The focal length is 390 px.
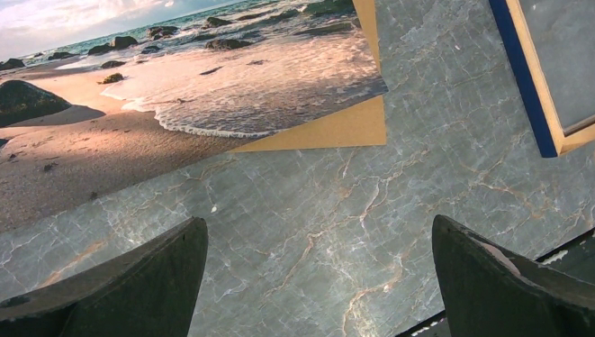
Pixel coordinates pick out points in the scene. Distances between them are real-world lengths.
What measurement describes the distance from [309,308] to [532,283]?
0.257m

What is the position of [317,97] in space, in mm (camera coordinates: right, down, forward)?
(17, -58, 323)

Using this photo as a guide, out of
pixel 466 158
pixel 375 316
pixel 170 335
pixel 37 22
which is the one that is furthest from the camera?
pixel 466 158

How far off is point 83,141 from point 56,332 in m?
0.247

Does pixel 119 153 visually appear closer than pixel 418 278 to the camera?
Yes

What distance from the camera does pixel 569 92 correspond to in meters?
0.393

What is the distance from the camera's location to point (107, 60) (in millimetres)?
291

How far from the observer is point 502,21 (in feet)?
1.214

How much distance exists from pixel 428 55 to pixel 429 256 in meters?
0.185

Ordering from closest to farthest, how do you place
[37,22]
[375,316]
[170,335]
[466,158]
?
[170,335]
[37,22]
[375,316]
[466,158]

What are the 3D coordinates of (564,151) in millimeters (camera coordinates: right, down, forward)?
(263, -17, 364)

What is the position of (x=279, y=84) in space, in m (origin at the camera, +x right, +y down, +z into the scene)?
(-0.014, -0.068, 0.317)

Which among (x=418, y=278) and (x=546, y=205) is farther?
(x=546, y=205)

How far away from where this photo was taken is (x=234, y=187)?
309 millimetres

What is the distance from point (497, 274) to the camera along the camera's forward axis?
0.089 meters

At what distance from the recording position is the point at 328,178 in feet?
1.072

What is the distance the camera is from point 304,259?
31.8 centimetres

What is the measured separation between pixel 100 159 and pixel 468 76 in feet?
1.067

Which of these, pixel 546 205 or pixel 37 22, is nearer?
pixel 37 22

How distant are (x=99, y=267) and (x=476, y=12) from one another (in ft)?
1.301

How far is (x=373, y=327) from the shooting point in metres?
0.327

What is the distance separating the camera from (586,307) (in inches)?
2.44

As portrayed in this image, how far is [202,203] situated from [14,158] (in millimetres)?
126
